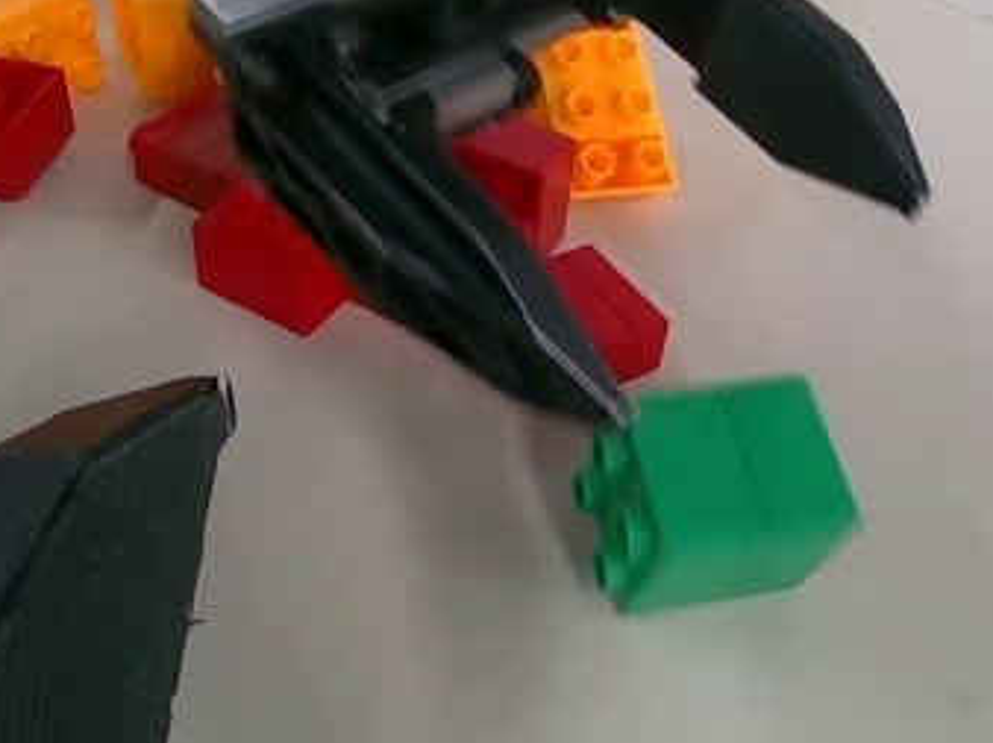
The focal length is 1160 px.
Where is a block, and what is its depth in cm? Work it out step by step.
Location: (718, 491)
Edge pixels: (587, 516), (840, 465)
Apparent size = √((840 − 587)² + (516 − 465)²) = 258 px
True size ≈ 4.8 cm
Distance from the camera = focal length × true size / apparent size = 1160 × 4.8 / 258 = 21.6 cm
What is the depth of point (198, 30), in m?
0.18
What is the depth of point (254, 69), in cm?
17.4
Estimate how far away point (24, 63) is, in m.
0.28
